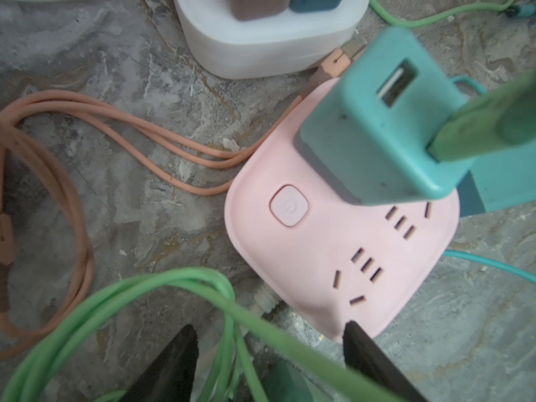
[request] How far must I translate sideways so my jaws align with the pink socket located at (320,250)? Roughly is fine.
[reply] Maybe 2 centimetres to the right.
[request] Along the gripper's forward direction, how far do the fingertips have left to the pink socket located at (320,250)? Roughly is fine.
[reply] Something like 2 centimetres.
